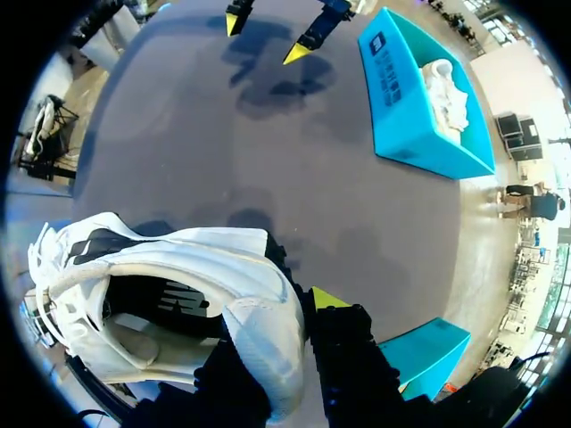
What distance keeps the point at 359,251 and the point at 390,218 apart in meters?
0.088

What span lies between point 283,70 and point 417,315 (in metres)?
0.625

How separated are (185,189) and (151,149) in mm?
104

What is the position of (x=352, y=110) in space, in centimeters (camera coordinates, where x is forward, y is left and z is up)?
(30.1, -10.3, 20.6)

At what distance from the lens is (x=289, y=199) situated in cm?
28.0

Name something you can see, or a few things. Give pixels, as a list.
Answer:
- white shoe [254, 308]

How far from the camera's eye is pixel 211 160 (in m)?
0.251

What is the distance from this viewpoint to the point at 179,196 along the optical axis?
0.241m

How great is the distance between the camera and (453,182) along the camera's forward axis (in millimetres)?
378

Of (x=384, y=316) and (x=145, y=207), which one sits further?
(x=384, y=316)

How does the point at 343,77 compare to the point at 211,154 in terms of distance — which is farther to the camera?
the point at 343,77

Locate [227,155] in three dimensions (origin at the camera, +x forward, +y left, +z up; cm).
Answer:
(25.6, 10.5, 9.5)

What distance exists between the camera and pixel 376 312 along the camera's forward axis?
0.327m

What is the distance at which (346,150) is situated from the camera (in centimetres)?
29.9

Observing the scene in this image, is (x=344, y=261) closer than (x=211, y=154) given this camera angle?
No

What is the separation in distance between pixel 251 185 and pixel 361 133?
21.9cm

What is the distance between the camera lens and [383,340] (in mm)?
338

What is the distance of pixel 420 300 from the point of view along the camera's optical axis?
35.9cm
